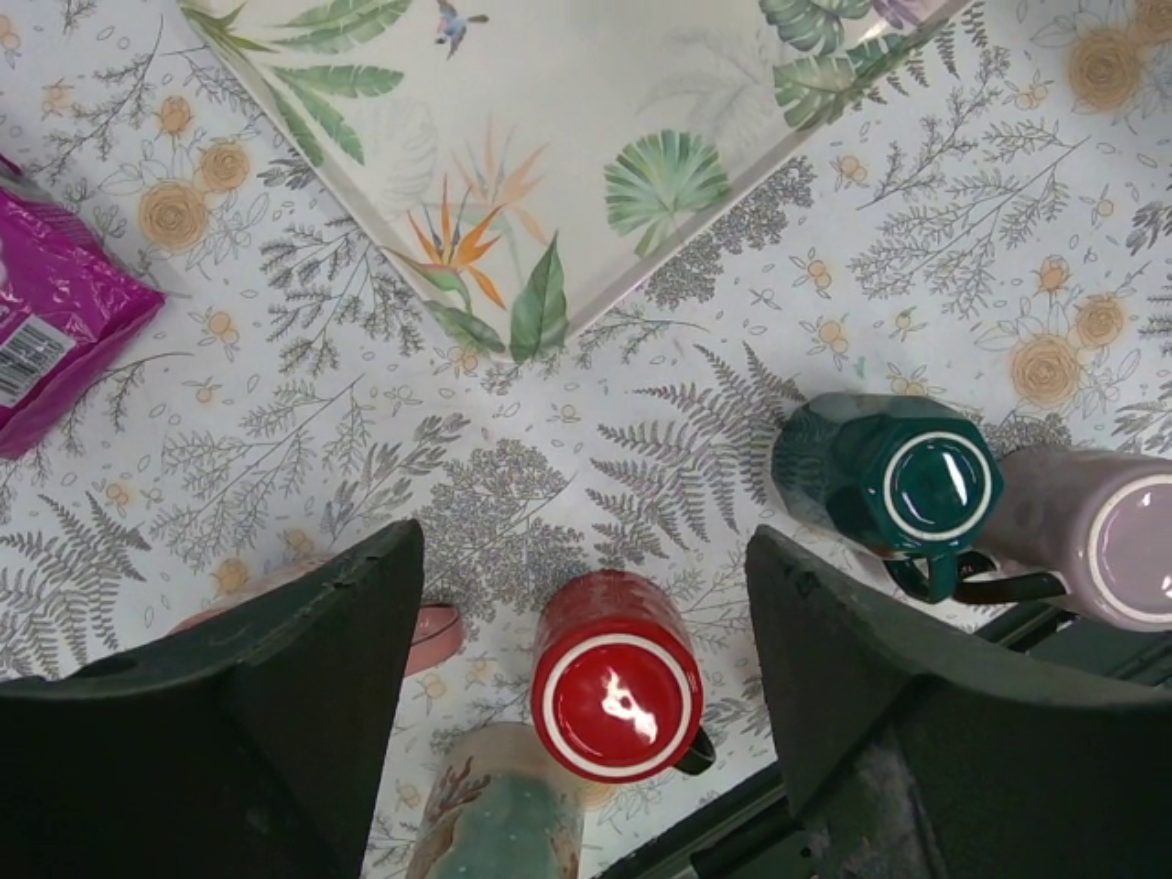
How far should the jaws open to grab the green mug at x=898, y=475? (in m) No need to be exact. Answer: 0.07
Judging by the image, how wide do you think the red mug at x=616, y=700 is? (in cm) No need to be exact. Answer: 8
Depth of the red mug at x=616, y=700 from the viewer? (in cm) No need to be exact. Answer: 33
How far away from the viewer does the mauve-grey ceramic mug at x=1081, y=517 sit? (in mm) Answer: 332
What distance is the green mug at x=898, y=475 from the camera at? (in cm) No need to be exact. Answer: 30
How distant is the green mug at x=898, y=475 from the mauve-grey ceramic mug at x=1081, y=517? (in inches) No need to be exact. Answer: 4
